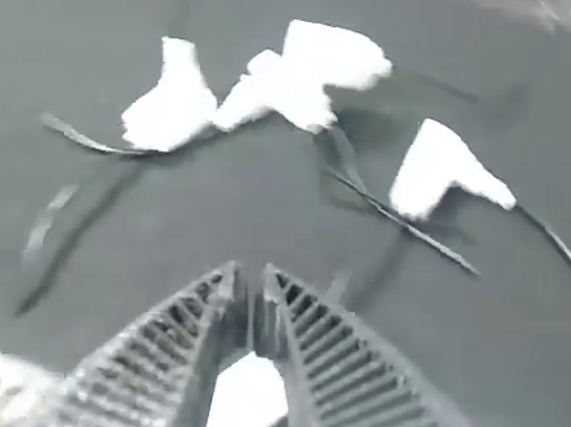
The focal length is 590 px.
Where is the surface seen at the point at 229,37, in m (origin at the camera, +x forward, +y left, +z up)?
(0.409, 0.039, 0.123)

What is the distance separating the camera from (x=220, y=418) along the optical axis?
0.950ft

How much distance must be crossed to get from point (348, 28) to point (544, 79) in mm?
134

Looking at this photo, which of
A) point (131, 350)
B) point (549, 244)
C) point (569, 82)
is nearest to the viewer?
point (131, 350)

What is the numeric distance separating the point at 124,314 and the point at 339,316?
23.3 centimetres

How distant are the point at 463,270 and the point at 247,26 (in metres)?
0.224

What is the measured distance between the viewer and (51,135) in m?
0.371

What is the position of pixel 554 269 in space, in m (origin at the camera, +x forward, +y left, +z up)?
(0.319, -0.143, -0.030)

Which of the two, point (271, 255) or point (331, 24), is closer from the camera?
point (271, 255)

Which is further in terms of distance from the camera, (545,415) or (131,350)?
(545,415)

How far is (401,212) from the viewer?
13.29 inches

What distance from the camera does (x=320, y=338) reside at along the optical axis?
10.1 cm

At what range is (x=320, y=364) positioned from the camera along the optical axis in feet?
0.306

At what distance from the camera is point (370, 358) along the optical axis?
9.5 cm

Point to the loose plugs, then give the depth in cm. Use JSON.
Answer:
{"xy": [444, 167], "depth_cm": 34.8}

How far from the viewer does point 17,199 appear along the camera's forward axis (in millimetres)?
349

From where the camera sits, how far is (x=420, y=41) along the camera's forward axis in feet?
1.319

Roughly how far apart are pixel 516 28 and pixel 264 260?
0.801 ft
